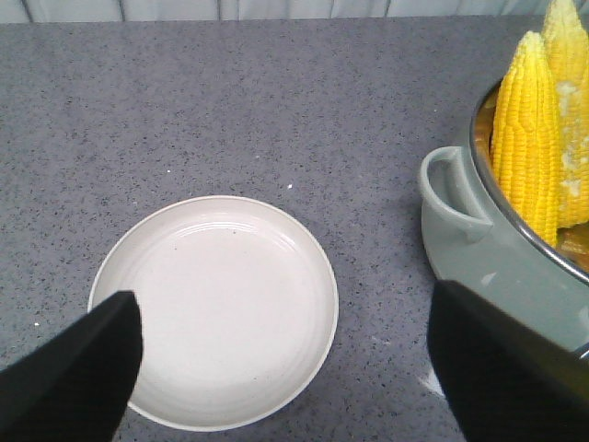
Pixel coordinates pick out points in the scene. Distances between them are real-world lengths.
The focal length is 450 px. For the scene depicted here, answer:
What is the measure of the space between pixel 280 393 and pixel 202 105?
33.6cm

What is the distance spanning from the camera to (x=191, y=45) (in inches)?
23.66

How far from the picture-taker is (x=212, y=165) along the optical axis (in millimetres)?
479

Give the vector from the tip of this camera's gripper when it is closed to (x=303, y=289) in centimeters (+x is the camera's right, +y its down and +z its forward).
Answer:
(1.6, 4.4, 26.4)

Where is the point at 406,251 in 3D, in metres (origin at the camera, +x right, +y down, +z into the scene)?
(0.114, 0.047, 0.428)

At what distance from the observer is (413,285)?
0.408m

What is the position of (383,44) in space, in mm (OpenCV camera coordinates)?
(135, -213, 625)

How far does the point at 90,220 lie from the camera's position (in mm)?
431

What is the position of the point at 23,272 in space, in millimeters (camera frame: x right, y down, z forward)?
(-224, 61, 397)

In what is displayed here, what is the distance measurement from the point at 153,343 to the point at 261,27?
454 millimetres

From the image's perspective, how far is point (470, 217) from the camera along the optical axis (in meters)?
0.303

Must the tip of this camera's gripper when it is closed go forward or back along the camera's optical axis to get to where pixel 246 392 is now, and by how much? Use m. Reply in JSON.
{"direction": "forward", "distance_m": 0.216}

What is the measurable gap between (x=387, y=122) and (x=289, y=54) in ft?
0.548

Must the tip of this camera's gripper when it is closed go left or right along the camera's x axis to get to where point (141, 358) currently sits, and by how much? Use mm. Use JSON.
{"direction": "left", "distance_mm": 38}

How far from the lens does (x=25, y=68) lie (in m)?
0.555

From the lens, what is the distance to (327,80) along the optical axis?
57.3 cm

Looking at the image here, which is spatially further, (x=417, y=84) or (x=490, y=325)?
(x=417, y=84)

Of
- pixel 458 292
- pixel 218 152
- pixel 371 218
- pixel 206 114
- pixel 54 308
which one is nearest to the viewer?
pixel 458 292

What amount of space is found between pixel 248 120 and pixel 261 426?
31.9cm

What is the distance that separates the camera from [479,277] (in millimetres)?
331

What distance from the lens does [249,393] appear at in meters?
0.335

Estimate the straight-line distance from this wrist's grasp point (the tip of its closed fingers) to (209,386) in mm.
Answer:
249

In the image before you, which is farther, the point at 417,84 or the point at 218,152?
the point at 417,84

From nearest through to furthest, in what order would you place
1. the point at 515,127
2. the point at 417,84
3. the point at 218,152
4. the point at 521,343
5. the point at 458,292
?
the point at 521,343 < the point at 458,292 < the point at 515,127 < the point at 218,152 < the point at 417,84

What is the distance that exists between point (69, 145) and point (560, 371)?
49.9 cm

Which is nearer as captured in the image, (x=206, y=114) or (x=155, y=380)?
(x=155, y=380)

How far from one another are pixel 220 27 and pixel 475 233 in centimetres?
46.5
